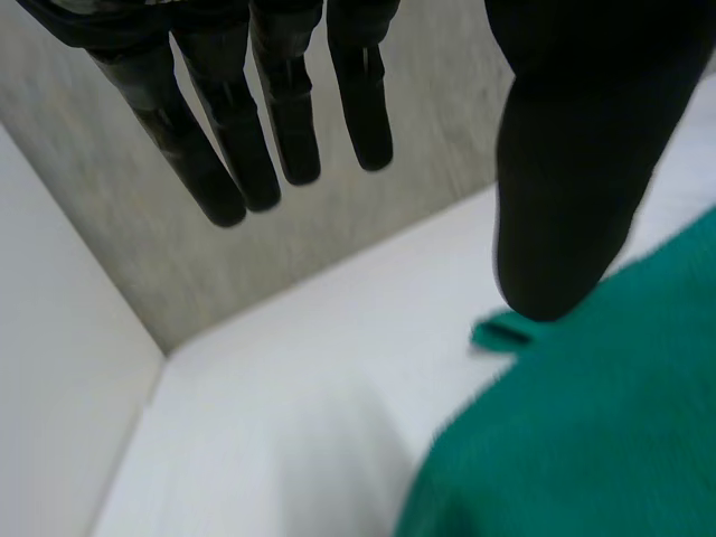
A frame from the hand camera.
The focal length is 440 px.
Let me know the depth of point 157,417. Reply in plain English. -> The z-distance from the camera to point 157,417 is 52.6 centimeters.
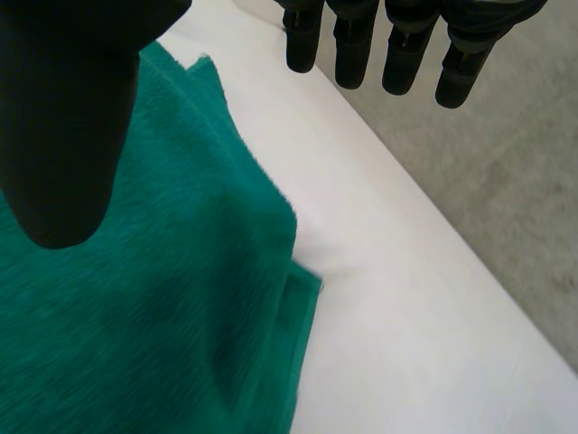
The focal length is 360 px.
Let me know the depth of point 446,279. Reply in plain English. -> The z-distance from the camera to point 446,279 is 45.3 centimeters.
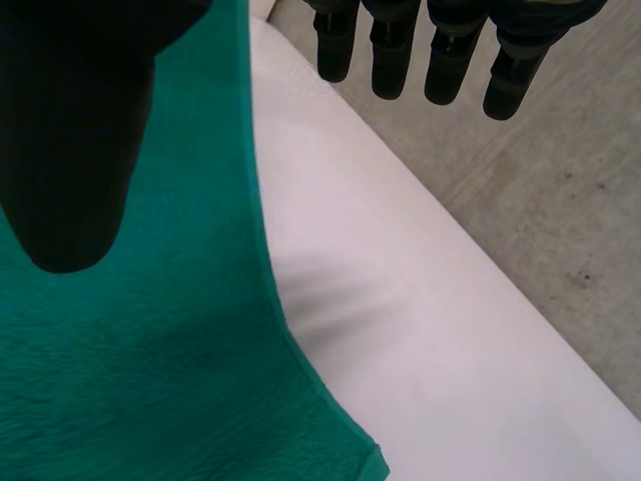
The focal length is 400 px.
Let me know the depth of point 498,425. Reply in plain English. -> The z-distance from the camera to point 498,425 is 33.1 centimeters.
